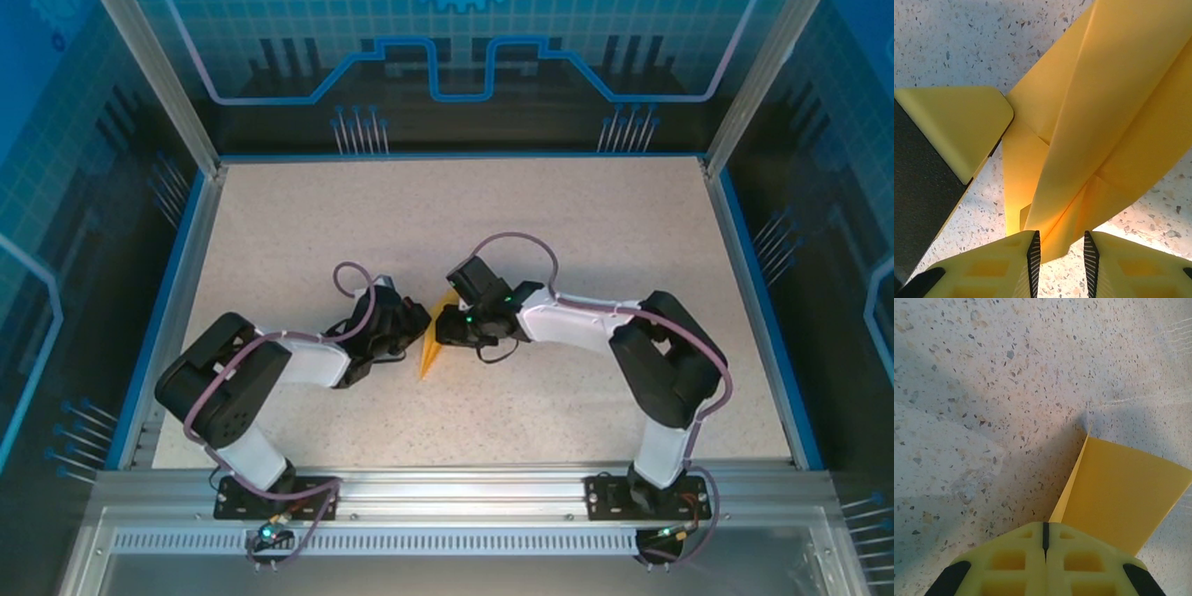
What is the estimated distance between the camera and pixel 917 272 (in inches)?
8.58

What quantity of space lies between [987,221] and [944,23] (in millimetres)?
134

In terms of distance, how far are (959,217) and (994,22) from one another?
133 millimetres

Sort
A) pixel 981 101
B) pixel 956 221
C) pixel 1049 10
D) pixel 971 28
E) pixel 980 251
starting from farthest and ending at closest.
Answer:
pixel 956 221 → pixel 971 28 → pixel 1049 10 → pixel 981 101 → pixel 980 251

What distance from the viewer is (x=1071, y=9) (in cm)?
11.8

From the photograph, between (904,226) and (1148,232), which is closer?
(904,226)

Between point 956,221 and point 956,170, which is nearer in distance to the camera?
point 956,170

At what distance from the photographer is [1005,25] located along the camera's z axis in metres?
0.139

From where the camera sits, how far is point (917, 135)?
7.6cm

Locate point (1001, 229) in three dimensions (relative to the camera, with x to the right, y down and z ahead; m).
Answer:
(-0.027, 0.053, 0.161)

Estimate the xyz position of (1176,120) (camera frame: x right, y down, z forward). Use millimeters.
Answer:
(57, -12, 101)

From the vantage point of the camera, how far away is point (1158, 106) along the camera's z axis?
10.2cm

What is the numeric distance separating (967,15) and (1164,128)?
0.436ft

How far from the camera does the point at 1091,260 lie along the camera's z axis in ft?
0.252

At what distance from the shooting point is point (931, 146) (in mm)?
77

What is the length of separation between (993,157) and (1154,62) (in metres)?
0.106

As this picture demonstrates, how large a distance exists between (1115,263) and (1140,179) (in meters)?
0.057

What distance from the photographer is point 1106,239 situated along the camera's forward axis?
0.258 ft

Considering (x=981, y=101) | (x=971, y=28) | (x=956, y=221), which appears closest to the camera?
(x=981, y=101)

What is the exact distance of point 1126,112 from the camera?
10.4cm

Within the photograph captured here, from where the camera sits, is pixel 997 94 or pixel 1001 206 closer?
pixel 997 94

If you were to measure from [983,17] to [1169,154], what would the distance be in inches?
5.06

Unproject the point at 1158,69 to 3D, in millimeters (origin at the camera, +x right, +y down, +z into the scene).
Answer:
(46, -32, 95)
